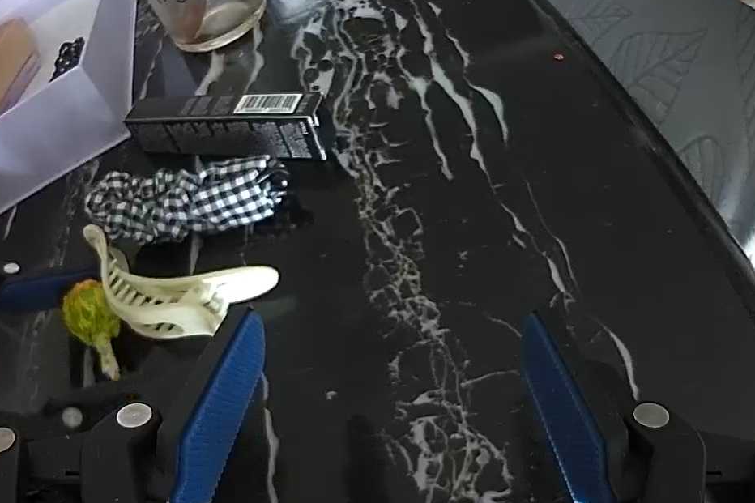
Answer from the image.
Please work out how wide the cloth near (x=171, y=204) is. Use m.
0.028 metres.
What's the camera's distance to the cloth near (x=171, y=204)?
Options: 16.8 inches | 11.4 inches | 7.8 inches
7.8 inches
